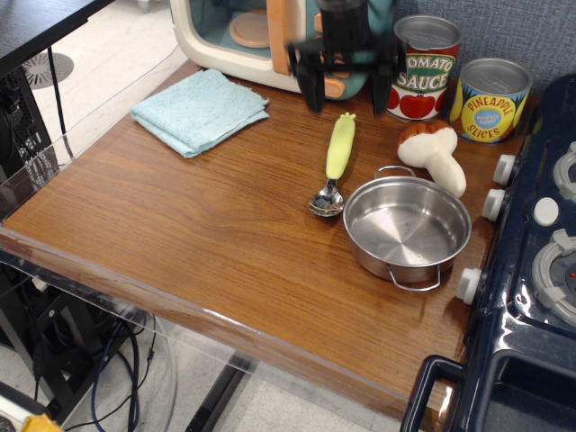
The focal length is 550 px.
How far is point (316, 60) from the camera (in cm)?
47.0
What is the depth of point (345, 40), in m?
0.433
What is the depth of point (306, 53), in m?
0.467
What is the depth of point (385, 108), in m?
0.476
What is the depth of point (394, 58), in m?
0.443
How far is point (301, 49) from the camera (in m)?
0.454
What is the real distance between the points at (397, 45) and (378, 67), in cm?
2.4
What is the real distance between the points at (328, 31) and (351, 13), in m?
0.024
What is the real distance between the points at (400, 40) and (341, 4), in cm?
6.4
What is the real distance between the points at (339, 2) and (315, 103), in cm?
10.2
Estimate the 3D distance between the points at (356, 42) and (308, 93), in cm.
6.7
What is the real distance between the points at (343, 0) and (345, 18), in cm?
1.5
